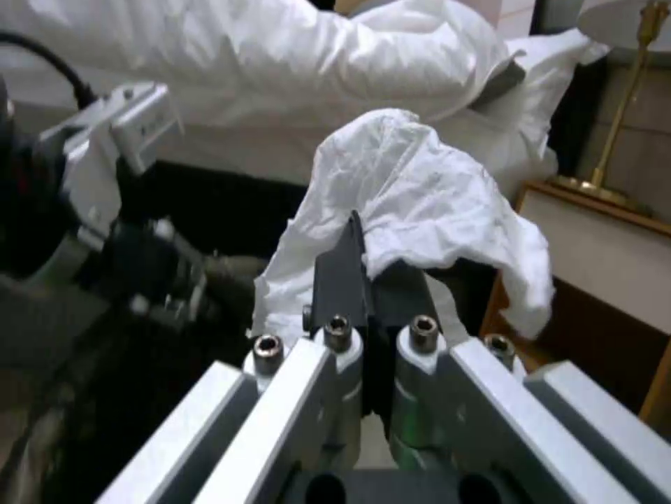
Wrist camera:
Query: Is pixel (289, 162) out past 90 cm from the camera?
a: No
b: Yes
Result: a
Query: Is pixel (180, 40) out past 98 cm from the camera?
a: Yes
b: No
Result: b
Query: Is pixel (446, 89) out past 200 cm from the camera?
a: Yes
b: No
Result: b
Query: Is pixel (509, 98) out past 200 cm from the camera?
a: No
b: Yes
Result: a
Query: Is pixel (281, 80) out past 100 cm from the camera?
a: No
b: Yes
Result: a
